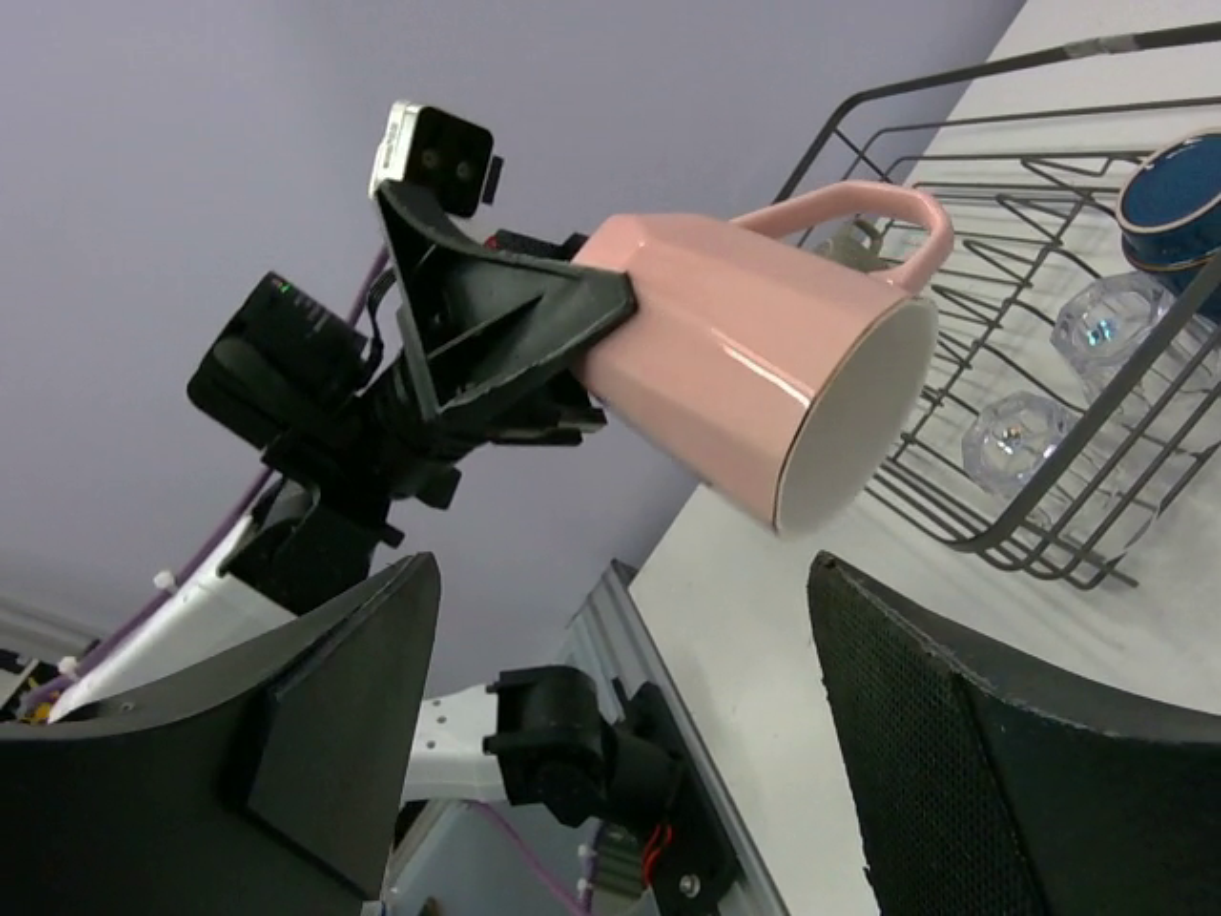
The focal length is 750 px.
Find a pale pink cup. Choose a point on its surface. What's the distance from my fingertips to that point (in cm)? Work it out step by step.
Where the fingertips would meet: pixel (618, 560), depth ≈ 14.9 cm
Pale pink cup: pixel (769, 363), depth ≈ 20.1 cm
Forward = object depth - fingertip depth = 20.1 - 14.9 = 5.2 cm
Right of the fingertips ≈ 4.0 cm
Down from the fingertips ≈ -4.6 cm
Distance = √(forward² + right² + down²) = √(5.2² + 4.0² + (-4.6)²) = 8.0 cm
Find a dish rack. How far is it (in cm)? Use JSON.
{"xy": [1033, 210], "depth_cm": 52.9}
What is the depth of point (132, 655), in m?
0.409
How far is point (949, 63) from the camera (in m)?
0.705
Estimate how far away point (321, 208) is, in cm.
62.8
